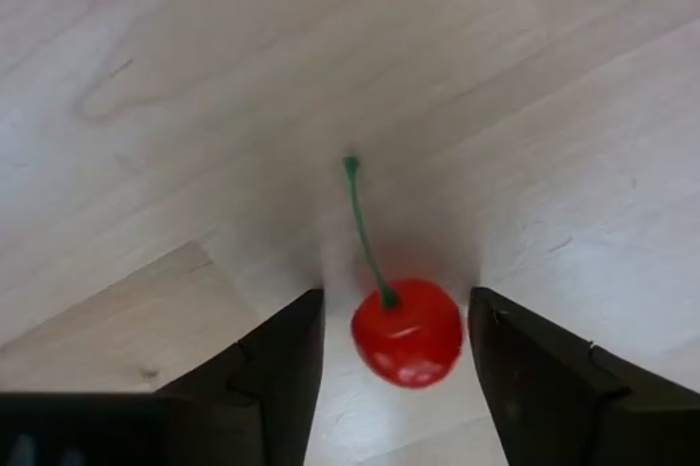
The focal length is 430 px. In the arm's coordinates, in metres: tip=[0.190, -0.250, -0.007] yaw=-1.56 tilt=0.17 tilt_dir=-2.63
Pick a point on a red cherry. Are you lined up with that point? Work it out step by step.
Red cherry: pixel (405, 336)
Spot straight below the gripper: (385, 306)
Error right in the picture ≈ 0.001 m
Error up in the picture ≈ 0.007 m, after correcting for the viewing angle (in raw pixels, the point is below the landing spot)
Picture right, in the arm's axes = (cos(yaw), sin(yaw)) = (cos(-1.56), sin(-1.56)) = (0.011, -1.000)
Picture up, in the arm's axes = (-sin(yaw), cos(yaw)) = (1.000, 0.011)
Move = error right · picture right + error up · picture up = 0.001 · (0.011, -1.000) + 0.007 · (1.000, 0.011) = (0.007, -0.001) m
New position = tip + move = (0.190, -0.250) + (0.007, -0.001) = (0.197, -0.251) m
Length of the move = √(0.007² + (-0.001)²) = 0.007 m
Lined up (within 0.02 m)? 0.007 < 0.02, so yes
